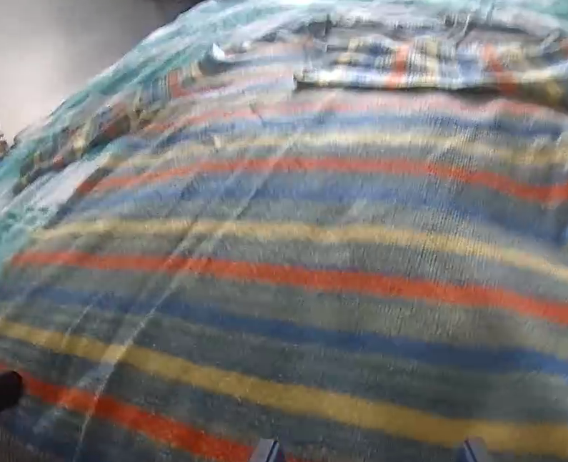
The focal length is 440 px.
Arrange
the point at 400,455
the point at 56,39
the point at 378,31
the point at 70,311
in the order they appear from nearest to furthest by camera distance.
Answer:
1. the point at 400,455
2. the point at 70,311
3. the point at 378,31
4. the point at 56,39

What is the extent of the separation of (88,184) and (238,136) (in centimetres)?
13.5

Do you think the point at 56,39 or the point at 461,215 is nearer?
the point at 461,215

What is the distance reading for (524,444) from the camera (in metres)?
0.104

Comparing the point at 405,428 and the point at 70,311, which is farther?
the point at 70,311

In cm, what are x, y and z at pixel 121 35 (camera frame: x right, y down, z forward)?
(-94.0, -113.3, 219.7)

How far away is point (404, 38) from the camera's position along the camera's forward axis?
41.0 cm

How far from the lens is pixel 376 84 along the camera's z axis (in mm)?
323

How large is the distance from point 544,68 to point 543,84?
0.047 m

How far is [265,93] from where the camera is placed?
36.4 centimetres

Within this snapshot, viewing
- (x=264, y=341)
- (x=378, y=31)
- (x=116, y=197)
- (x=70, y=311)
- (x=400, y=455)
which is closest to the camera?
(x=400, y=455)

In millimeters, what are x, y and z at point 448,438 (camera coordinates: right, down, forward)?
(49, 61, 115)

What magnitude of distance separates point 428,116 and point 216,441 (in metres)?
0.216

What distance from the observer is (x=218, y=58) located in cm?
48.9

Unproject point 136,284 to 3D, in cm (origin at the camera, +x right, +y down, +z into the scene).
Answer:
(-7.5, 2.4, 21.2)

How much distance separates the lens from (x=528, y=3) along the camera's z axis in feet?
1.556

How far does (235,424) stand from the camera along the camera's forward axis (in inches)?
5.66

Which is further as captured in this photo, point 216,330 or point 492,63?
point 492,63

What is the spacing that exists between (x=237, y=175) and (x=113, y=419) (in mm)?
152

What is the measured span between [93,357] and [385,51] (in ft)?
1.132

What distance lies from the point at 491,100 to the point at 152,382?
0.851ft

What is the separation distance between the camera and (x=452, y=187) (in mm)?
199

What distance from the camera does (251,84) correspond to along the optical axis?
0.395m
